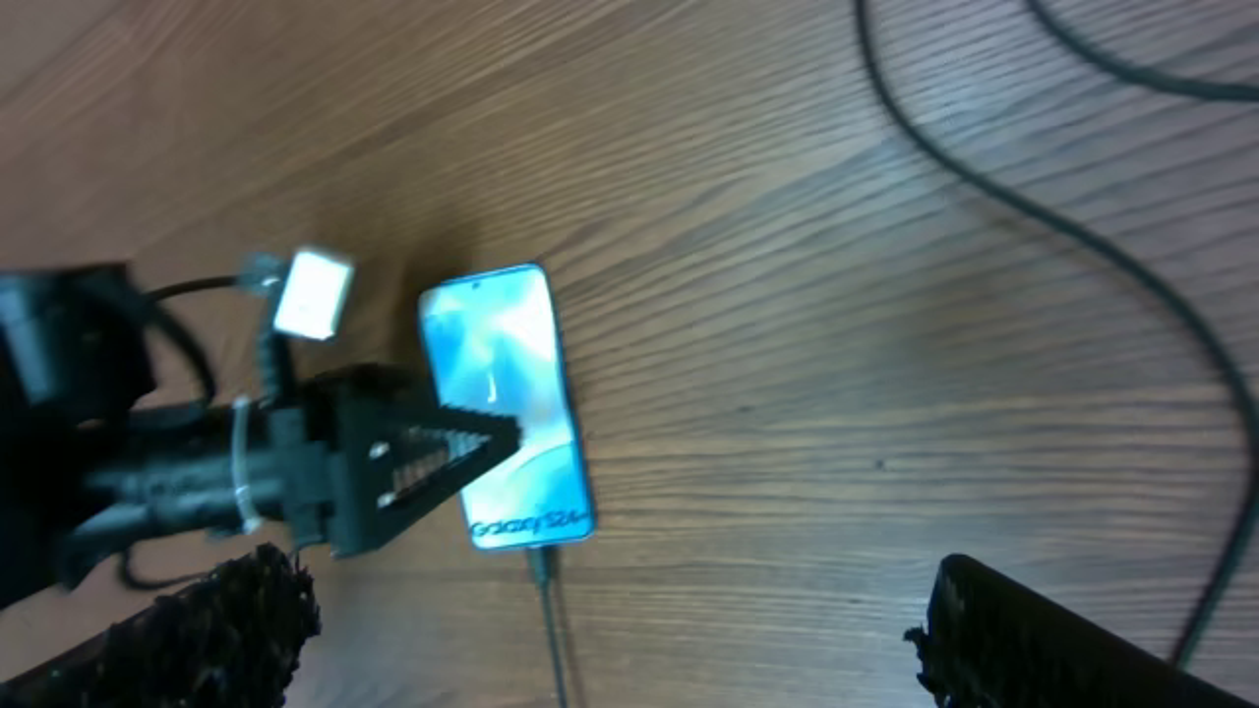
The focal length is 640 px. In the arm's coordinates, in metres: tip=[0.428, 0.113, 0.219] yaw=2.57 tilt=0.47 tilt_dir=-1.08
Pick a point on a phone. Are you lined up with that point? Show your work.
Phone: at (486, 313)
Spot straight below the gripper: (825, 338)
Offset right in the image ~ -0.185 m
Offset up in the image ~ 0.000 m
Image right, in the arm's axes = (cos(yaw), sin(yaw)) = (cos(2.57), sin(2.57)) = (-0.841, 0.541)
Image up, in the arm's axes = (-sin(yaw), cos(yaw)) = (-0.541, -0.841)
Move = offset right * image right + offset up * image up = -0.185 * (-0.841, 0.541) + 0.000 * (-0.541, -0.841) = (0.156, -0.100) m
Target = tip + move = (0.428, 0.113) + (0.156, -0.100) = (0.584, 0.013) m
Length of the move = sqrt(0.156**2 + (-0.100)**2) = 0.185 m
Lined up (within 0.02 m)? 0.185 >= 0.02, so no
